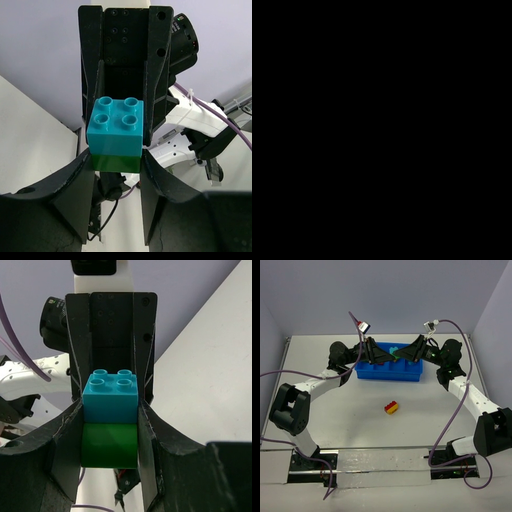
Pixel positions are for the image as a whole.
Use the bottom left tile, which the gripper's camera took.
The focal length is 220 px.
Operator: Quick sanity check: is the green brick located at <110, 445> closer than 2 inches to the end effector tips?
Robot: Yep
